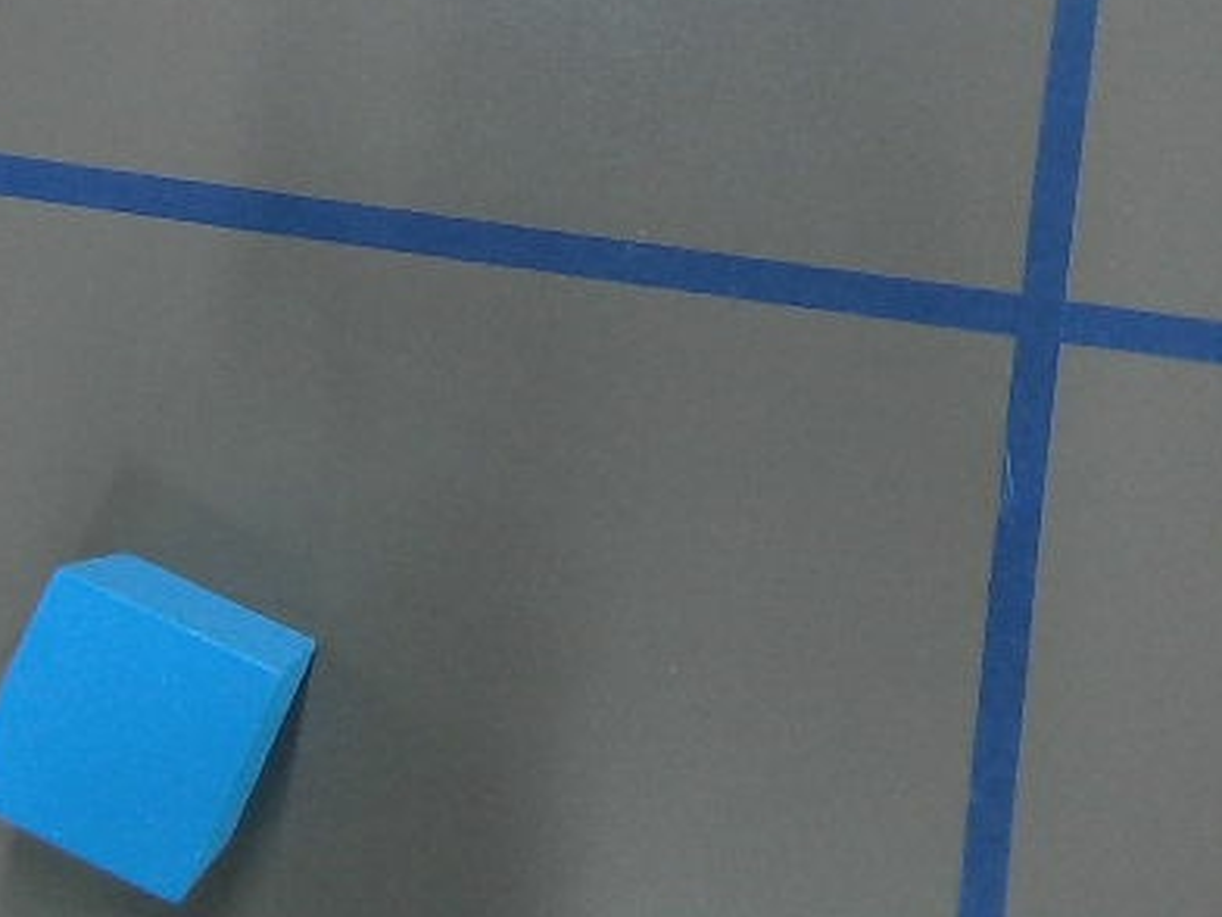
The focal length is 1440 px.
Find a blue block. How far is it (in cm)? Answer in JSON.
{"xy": [132, 722], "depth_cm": 28.0}
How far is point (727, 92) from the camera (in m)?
0.345
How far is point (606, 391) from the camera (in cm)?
33.8
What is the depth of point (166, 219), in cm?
34.7
